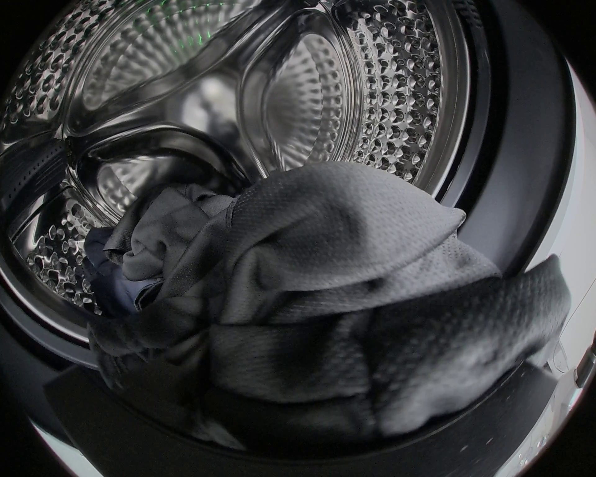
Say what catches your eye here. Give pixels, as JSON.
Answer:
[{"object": "garment", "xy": [347, 280]}, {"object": "steel drum", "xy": [298, 94]}]

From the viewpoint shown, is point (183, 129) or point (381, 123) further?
point (381, 123)

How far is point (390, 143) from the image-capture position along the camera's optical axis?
0.667ft

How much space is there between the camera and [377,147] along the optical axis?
226 millimetres

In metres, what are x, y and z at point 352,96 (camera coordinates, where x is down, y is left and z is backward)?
(-0.257, -0.100, -0.222)

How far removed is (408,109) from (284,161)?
0.205m

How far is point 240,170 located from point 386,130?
9.15 inches

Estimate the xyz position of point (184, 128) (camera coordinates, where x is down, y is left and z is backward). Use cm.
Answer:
(-13.6, 13.8, -14.9)

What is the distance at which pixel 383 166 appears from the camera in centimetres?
22.4

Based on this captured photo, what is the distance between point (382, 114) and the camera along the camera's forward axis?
19.8 centimetres

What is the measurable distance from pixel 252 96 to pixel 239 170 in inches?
4.04

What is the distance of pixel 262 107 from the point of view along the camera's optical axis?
7.06 inches

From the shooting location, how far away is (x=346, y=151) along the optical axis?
0.284 m

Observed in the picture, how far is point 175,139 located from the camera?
0.155m

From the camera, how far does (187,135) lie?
0.157 metres

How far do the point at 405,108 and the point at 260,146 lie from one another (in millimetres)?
218
